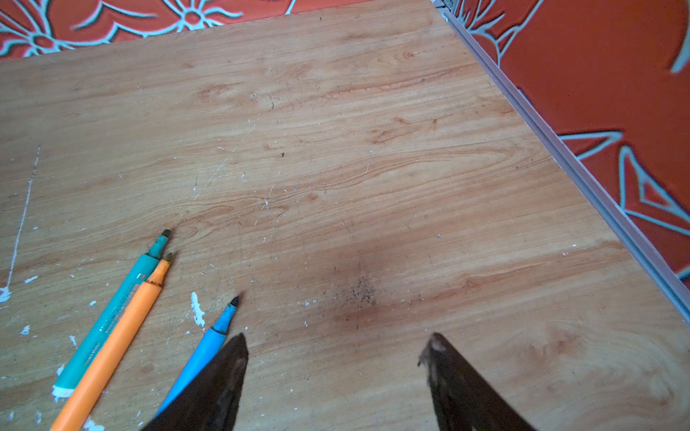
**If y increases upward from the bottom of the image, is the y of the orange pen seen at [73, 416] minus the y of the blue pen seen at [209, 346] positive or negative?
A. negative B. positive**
A

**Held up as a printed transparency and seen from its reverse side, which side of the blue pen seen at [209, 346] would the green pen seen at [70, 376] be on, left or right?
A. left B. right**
B

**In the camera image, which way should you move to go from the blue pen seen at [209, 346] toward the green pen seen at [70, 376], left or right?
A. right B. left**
B

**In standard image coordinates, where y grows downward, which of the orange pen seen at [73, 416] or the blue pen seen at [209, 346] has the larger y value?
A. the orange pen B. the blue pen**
A

